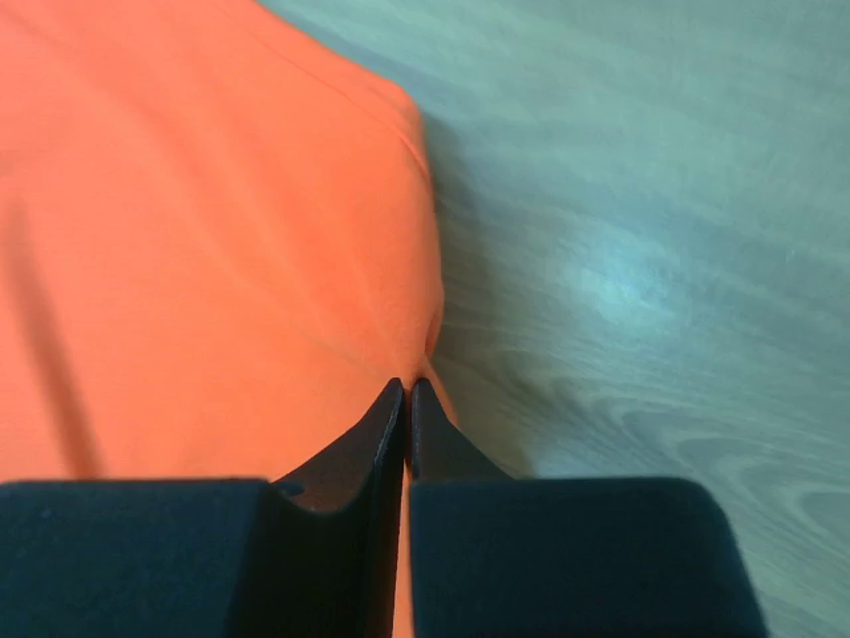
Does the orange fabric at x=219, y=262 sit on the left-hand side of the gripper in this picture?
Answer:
Yes
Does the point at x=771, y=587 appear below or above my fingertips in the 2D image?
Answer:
Below
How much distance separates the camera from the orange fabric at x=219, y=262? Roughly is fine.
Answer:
210 millimetres
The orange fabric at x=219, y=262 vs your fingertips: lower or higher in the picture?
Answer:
Higher
